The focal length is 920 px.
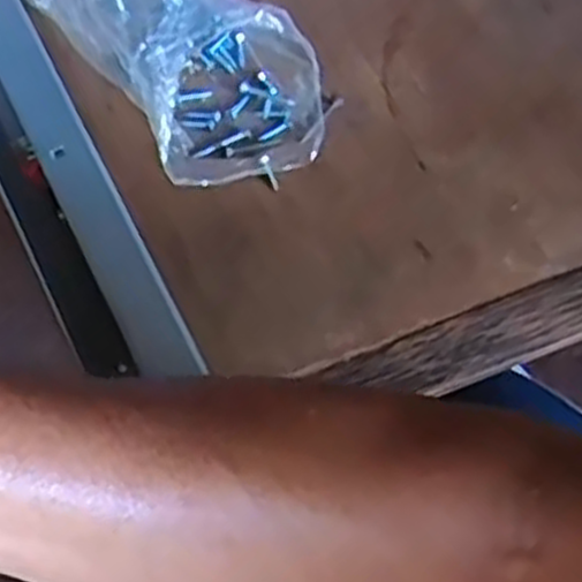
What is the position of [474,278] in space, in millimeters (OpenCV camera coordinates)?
(87, -6, 453)

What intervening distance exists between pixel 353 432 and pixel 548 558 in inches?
2.58

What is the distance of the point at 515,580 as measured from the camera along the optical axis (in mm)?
278

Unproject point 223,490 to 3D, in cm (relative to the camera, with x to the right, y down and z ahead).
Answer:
(-2.0, 5.7, 26.2)

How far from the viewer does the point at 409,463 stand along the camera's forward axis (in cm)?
27.7

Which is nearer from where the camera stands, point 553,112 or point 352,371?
point 352,371

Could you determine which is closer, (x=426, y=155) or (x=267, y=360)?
(x=267, y=360)

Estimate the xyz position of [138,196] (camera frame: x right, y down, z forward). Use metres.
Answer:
(-0.075, -0.047, 0.452)

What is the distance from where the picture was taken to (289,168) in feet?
1.523

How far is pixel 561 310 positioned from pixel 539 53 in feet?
0.473

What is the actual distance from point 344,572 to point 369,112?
27.6cm

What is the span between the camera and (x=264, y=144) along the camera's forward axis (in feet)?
1.535

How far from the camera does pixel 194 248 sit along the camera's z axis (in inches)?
17.53

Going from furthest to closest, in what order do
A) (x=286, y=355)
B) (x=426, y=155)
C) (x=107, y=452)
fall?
(x=426, y=155), (x=286, y=355), (x=107, y=452)

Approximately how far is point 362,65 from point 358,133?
40mm

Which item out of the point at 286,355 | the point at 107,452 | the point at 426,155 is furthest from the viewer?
the point at 426,155

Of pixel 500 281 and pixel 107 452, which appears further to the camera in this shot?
pixel 500 281

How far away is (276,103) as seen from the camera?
0.474m

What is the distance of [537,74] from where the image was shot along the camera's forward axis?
1.626 feet

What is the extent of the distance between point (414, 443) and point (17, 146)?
10.49 inches

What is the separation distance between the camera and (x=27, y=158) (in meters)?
0.446

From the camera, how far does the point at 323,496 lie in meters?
0.267

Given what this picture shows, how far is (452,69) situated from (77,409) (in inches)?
12.36
